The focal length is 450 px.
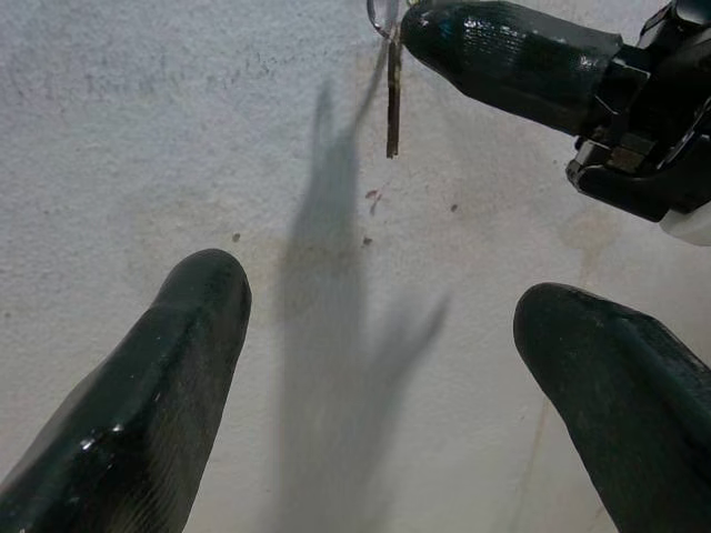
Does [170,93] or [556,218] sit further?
[556,218]

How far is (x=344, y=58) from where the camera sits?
0.18 m

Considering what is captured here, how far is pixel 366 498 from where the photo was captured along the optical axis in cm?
34.7

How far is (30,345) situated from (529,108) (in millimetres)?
213

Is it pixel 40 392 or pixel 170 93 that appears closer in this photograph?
pixel 170 93

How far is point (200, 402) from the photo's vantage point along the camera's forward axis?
0.07 metres

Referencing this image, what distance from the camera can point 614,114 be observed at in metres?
0.13

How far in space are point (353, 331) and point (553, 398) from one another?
17.1 cm

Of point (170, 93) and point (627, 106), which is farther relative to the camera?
point (170, 93)

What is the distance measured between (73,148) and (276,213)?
80 millimetres

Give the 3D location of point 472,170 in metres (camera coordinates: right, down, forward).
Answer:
(0.060, -0.051, 0.236)

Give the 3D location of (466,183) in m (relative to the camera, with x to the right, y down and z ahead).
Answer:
(0.057, -0.045, 0.238)

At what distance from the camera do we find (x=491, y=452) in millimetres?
390

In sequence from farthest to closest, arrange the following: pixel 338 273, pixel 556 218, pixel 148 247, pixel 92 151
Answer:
1. pixel 556 218
2. pixel 338 273
3. pixel 148 247
4. pixel 92 151

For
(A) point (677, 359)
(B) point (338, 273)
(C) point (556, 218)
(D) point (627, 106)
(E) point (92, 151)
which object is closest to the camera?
(A) point (677, 359)

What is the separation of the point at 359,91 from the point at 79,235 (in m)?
0.13

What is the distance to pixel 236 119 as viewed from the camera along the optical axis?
177 millimetres

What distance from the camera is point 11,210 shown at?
16.0 centimetres

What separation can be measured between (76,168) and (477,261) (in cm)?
20.7

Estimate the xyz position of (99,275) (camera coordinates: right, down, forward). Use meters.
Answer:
(-0.106, 0.003, 0.184)

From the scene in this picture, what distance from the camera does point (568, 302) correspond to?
88mm

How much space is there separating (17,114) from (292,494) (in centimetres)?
26.7

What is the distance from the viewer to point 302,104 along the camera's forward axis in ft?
0.61
